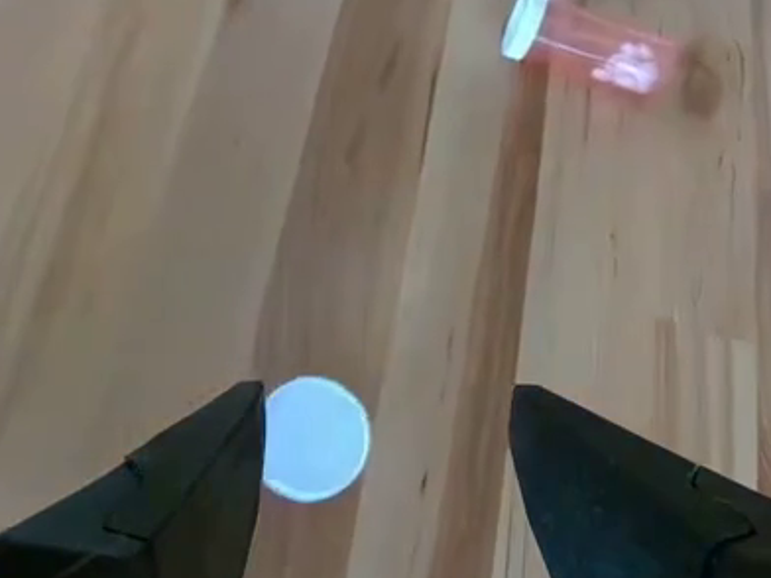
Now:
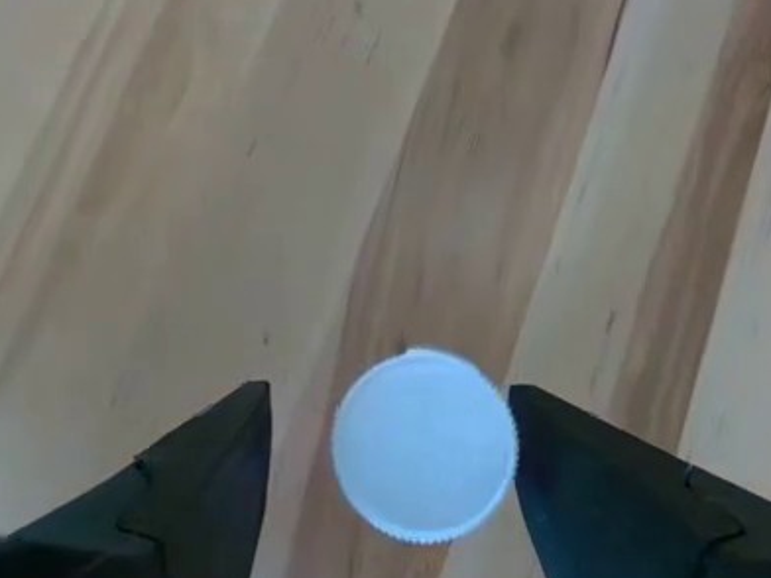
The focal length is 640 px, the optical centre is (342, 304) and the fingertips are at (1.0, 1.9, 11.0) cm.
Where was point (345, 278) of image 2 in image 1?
[250, 330]
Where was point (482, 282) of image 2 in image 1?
[353, 323]
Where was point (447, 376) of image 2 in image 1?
[324, 397]
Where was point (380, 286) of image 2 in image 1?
[277, 333]
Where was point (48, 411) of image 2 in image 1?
[27, 479]
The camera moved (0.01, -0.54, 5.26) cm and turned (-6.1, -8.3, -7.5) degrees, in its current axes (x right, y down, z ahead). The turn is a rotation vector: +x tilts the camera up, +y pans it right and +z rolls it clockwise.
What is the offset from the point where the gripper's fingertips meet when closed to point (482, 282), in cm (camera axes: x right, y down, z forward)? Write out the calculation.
Same point in image 1: (353, 323)
Lens distortion: small
Without the rotation = (353, 323) rotated by (6.1, 8.3, 7.5) degrees = (448, 262)
Disparity in x = 448 - 482 = -34 px
Pixels from centre = 448 - 342 = 106 px
Depth = (focal length * move right - pixels from centre * move ahead) / disparity = (640 * 0.01 - 106 * 5.26) / (-34) = (6.4 - 557.56) / (-34) = -551.16 / (-34) = 16.2 cm
Right of the camera = (x - centre x) * depth / focal length = (482 - 342) * 16.2 / 640 = 3.5 cm
Down from the camera = (y - centre y) * depth / focal length = (282 - 304) * 16.2 / 640 = -0.6 cm
Offset = (right, down, depth) - fingertips = (3.5, -0.6, 16.2) - (1.0, 1.9, 11.0) = (2.5, -2.5, 5.2) cm
Between the fingers? no
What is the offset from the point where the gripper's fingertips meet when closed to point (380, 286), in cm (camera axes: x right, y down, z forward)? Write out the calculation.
Same point in image 1: (277, 333)
Lens distortion: small, but there's too little parallax to triangulate reliably
Depth: about 15.9 cm
Right of the camera = (x - centre x) * depth / focal length = (380 - 342) * 15.9 / 640 = 0.9 cm
Down from the camera = (y - centre y) * depth / focal length = (286 - 304) * 15.9 / 640 = -0.4 cm
Offset = (right, down, depth) - fingertips = (0.9, -0.4, 15.9) - (1.0, 1.9, 11.0) = (-0.1, -2.3, 4.9) cm
Between the fingers? no
